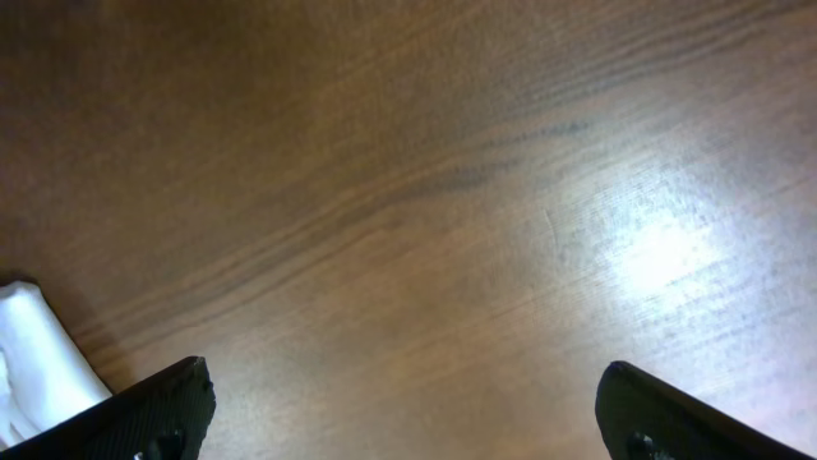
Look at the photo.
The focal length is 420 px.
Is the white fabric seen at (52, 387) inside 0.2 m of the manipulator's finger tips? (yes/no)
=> No
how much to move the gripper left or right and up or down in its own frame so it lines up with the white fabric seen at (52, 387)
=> Left 0.207 m and down 0.114 m
